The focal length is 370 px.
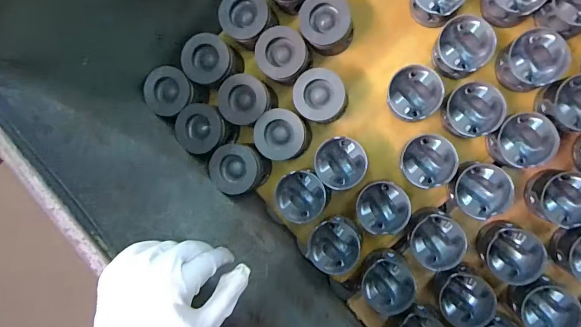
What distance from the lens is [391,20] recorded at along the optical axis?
0.656m

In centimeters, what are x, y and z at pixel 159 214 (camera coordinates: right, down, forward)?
(-15.7, 6.1, 47.1)

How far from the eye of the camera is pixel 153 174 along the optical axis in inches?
20.48

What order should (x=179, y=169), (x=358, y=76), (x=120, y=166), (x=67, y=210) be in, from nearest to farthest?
(x=67, y=210)
(x=120, y=166)
(x=179, y=169)
(x=358, y=76)

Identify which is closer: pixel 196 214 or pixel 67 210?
pixel 67 210

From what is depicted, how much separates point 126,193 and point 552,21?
0.667m

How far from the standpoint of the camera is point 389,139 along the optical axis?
0.648 metres

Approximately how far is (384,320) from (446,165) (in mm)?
305

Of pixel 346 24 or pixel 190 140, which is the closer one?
pixel 346 24

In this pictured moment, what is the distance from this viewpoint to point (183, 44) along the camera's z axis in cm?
66.7

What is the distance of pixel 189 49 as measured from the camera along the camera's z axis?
2.192 ft

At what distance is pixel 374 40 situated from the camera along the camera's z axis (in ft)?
2.198

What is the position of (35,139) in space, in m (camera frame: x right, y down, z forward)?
(-0.260, -0.026, 0.410)

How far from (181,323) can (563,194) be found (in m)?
0.604

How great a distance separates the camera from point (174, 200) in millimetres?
520

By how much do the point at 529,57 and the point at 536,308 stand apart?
1.373 ft

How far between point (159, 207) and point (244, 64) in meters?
0.370

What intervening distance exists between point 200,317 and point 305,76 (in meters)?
0.418

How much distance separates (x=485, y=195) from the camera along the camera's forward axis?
594 mm

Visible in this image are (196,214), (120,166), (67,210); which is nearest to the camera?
(67,210)

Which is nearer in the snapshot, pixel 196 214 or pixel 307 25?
pixel 196 214

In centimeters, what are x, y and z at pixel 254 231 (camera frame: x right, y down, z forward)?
(-5.9, 11.6, 65.2)

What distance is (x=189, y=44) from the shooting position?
2.179 feet
